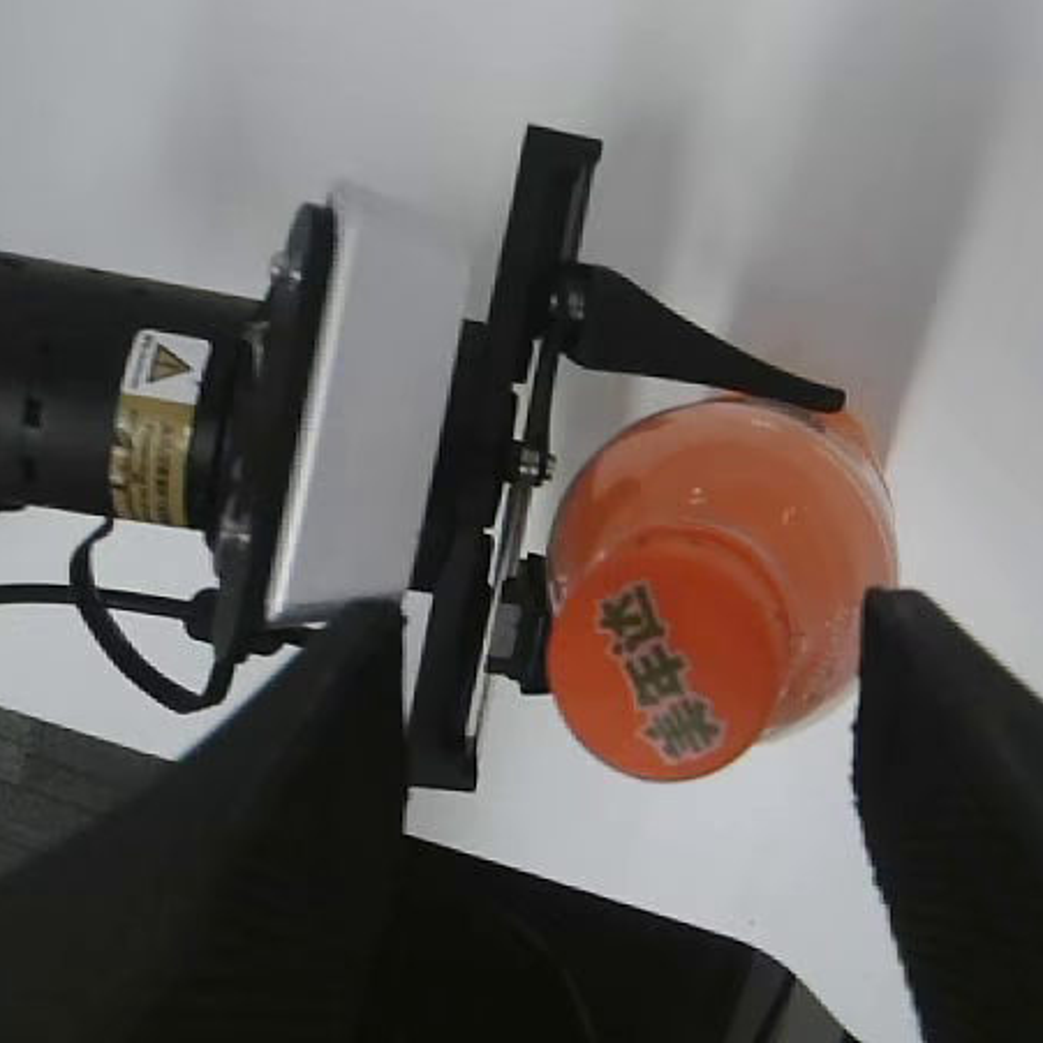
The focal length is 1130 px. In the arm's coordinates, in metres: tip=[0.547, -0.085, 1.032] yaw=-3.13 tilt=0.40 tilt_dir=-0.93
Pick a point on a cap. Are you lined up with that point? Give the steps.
Cap: at (664, 669)
Spot straight below the gripper: (669, 635)
Gap right in the picture ≈ -0.001 m
Gap up in the picture ≈ -0.005 m
Picture right, in the arm's axes = (cos(yaw), sin(yaw)) = (cos(-3.13), sin(-3.13)) = (-1.000, -0.012)
Picture up, in the arm's axes = (-sin(yaw), cos(yaw)) = (0.012, -1.000)
Move = gap right · picture right + gap up · picture up = -0.001 · (-1.000, -0.012) + (-0.005) · (0.012, -1.000) = (0.001, 0.005) m
New position = tip + move = (0.547, -0.085) + (0.001, 0.005) = (0.548, -0.080) m
Distance to move = √(0.001² + 0.005²) = 0.005 m
Lined up (within 0.02 m)? 0.005 < 0.02, so yes
